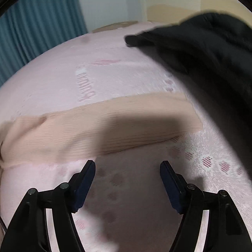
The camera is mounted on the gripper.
- Tell me the distance between the camera and the spot at pixel (59, 152). Give it in millimetres. No need to be exact. Write numbers in words.
- one hundred thirty-four millimetres
- How far into the scene is the spot at pixel (161, 144), counting from the camera, in millimetres? No need to be exact. Write numbers in words.
- one hundred twenty-four millimetres
- How far from the camera would you say the spot at pixel (140, 137) is, in millimetres? No need to be exact. Write numbers in words.
- one hundred thirty-two millimetres
- Estimate the true distance between the spot at pixel (161, 144) and the spot at pixel (38, 55). Give it in millimetres. No need to be exact. Write numbers in words.
- two thousand seventy-six millimetres
- Distance, the spot at pixel (73, 40) to the spot at pixel (140, 137), in millimetres? No need to be exact. Write numbers in words.
- one thousand one hundred sixty millimetres
